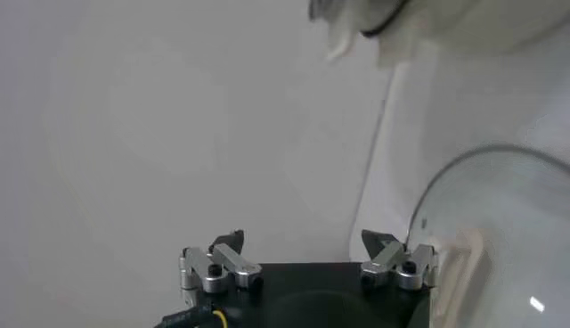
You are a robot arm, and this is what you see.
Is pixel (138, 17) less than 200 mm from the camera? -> no
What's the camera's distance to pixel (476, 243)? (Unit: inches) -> I'd estimate 11.5 in.
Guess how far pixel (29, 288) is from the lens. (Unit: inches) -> The camera is 27.1 in from pixel (29, 288).
